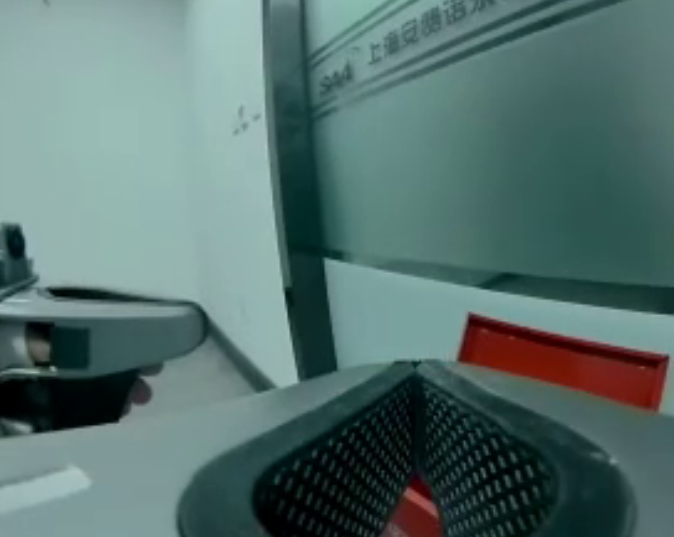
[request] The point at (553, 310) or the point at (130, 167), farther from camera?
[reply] the point at (130, 167)
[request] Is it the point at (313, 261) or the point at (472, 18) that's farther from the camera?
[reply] the point at (313, 261)
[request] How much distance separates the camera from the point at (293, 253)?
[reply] 1.25 m
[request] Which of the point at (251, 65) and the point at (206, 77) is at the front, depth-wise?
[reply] the point at (251, 65)
